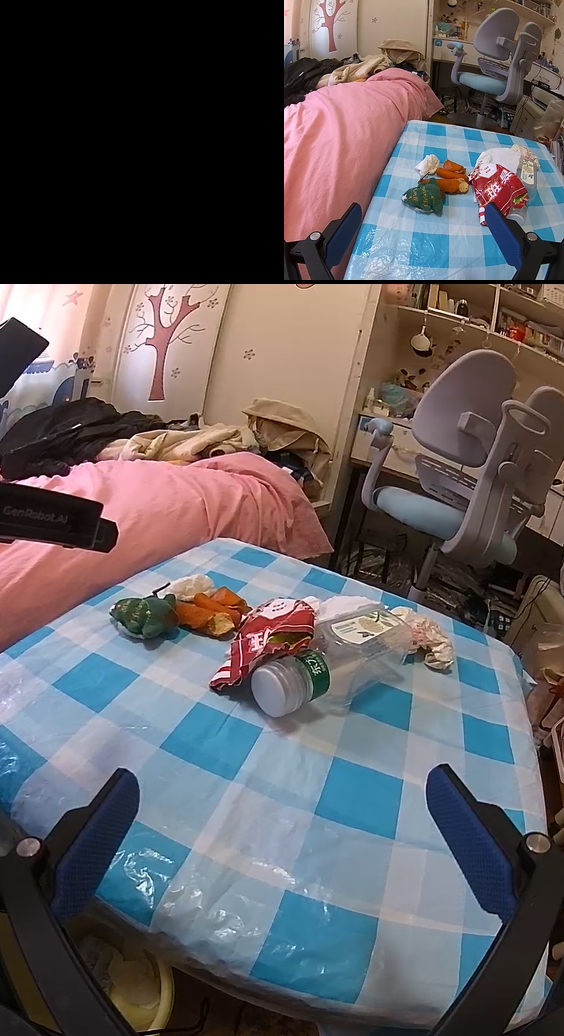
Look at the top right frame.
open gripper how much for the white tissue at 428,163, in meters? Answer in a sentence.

From the image, the width of the white tissue at 428,163 is estimated at 0.035m.

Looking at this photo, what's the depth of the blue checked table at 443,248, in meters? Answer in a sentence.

Relative to the camera, the blue checked table at 443,248 sits at a depth of 0.196m.

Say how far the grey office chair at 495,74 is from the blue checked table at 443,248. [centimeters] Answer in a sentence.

The distance separating the grey office chair at 495,74 and the blue checked table at 443,248 is roughly 78.6cm.

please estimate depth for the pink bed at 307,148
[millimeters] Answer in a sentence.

The pink bed at 307,148 has a depth from the camera of 261mm.

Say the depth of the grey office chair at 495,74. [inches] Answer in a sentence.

From where the picture was taken, the grey office chair at 495,74 is about 24.4in away.

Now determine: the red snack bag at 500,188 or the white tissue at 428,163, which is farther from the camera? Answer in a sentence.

Given the red snack bag at 500,188 and the white tissue at 428,163, the farther one from the lens is the white tissue.

